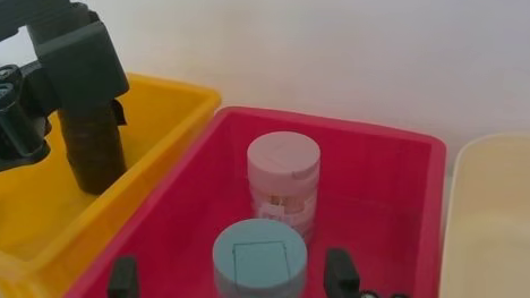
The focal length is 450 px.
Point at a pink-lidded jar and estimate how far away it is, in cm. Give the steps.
Location: (283, 159)
Endpoints: (249, 182), (316, 187)
Span in pixels = √((316 - 249)² + (187 - 182)²) = 67 px
Physical span ≈ 4.5 cm
Distance = focal length · physical span / span in pixels = 450 · 4.5 / 67 = 30.2 cm
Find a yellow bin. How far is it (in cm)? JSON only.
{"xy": [18, 232], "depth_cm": 38.4}
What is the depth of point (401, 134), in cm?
33.4
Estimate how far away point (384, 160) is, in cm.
34.5
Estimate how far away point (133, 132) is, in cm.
47.2
